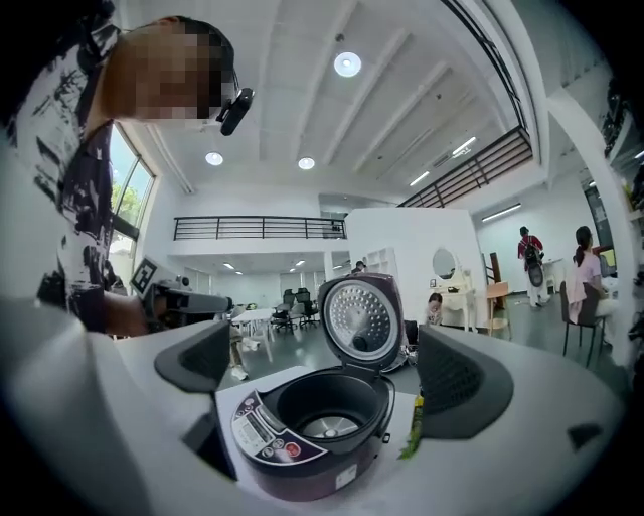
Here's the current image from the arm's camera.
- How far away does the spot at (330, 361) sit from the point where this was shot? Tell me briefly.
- In this image, the depth of the spot at (330, 361) is roughly 2.035 m.
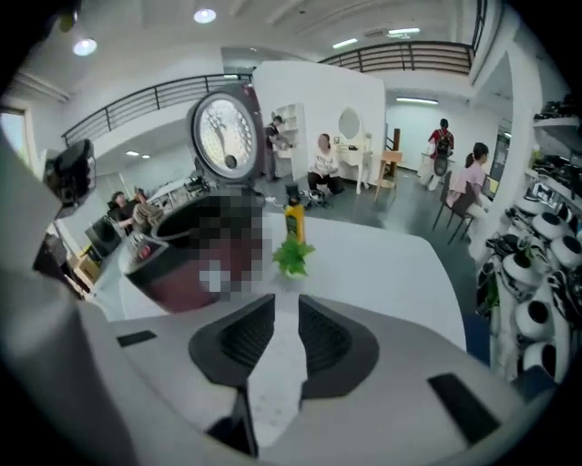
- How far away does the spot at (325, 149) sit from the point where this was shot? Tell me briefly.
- In this image, the depth of the spot at (325, 149) is roughly 1.931 m.
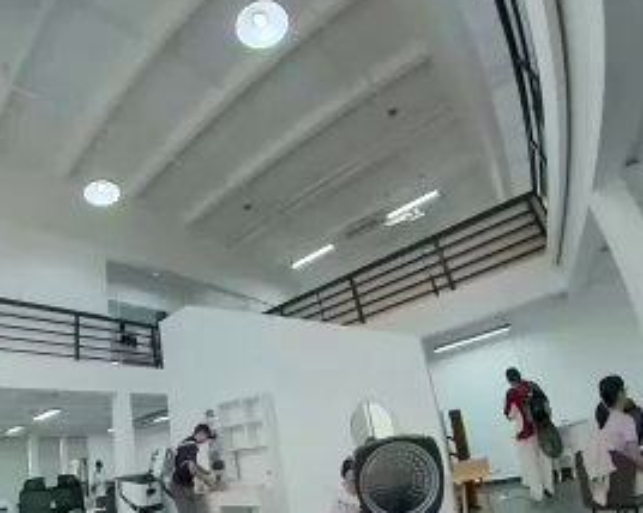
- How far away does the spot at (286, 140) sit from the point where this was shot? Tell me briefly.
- In this image, the depth of the spot at (286, 140) is roughly 6.760 m.
